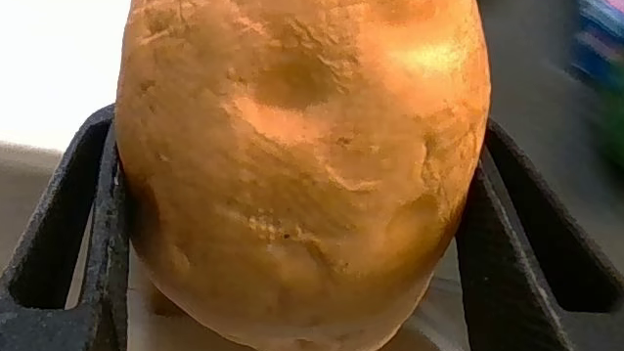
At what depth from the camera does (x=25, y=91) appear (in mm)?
371

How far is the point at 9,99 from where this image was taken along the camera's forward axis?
14.43 inches

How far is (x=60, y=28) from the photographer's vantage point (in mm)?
392

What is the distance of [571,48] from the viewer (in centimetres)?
44.2
